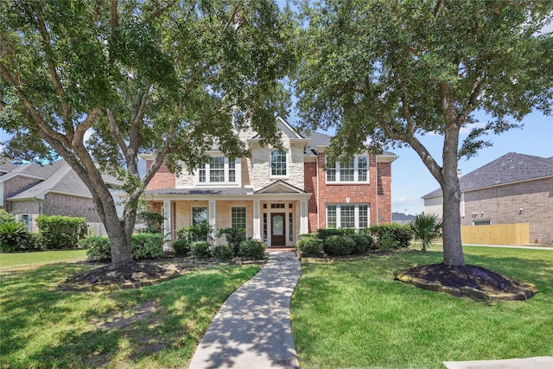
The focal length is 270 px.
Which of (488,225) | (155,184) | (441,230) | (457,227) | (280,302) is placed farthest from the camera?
(488,225)

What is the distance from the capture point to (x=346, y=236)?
40.8 ft

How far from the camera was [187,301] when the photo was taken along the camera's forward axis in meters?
5.77

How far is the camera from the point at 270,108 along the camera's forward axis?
1040cm

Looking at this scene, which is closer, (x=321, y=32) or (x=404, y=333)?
(x=404, y=333)

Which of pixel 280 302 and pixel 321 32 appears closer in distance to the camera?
pixel 280 302

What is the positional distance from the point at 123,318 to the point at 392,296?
17.8 feet

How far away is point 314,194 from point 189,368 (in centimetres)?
1433

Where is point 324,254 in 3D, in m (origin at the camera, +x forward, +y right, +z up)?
(12.23, 2.15, -3.13)

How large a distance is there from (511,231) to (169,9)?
2421cm

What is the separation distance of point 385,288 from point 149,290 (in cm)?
571

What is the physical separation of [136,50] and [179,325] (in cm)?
527

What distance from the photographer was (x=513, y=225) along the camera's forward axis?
19.2 meters

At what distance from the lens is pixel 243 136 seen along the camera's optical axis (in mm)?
17547

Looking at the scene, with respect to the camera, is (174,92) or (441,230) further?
(441,230)

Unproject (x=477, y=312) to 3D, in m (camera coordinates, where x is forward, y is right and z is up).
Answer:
(5.01, 3.69, -2.35)

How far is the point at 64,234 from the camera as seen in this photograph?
17156mm

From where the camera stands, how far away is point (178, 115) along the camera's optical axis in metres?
8.27

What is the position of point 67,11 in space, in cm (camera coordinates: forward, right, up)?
(441, -337, 279)

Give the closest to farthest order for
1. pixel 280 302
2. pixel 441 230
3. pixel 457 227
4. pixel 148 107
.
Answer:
pixel 280 302 < pixel 457 227 < pixel 148 107 < pixel 441 230

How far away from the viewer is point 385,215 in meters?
17.1

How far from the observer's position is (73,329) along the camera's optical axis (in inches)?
176

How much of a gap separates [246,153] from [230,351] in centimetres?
958
